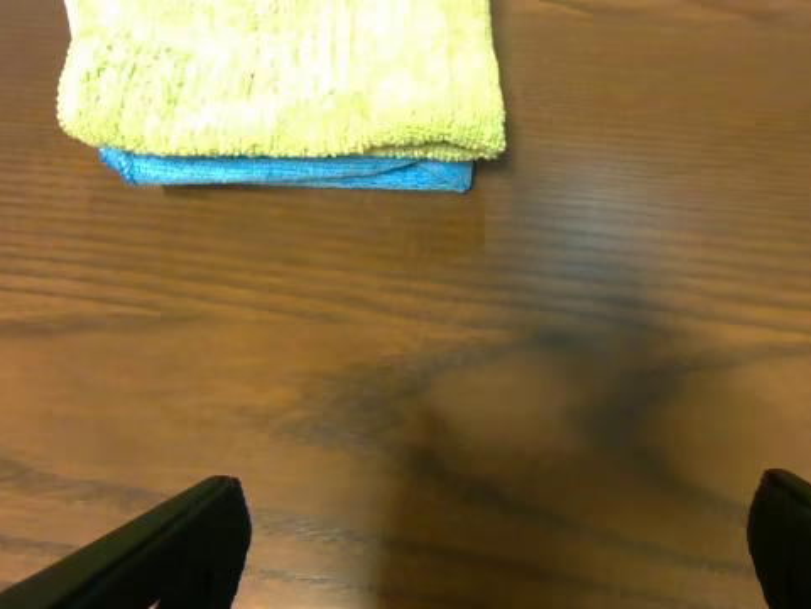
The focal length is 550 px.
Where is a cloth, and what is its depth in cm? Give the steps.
Pixel: (201, 76)
Edge pixels: (61, 80), (497, 80)
Size in the image = 497 - 61 = 436 px
Real size ≈ 15.1 cm
Depth = focal length × real size / size in the image = 550 × 15.1 / 436 = 19.0 cm
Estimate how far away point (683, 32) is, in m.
0.281
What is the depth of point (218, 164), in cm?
21.4
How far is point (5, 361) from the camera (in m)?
0.207
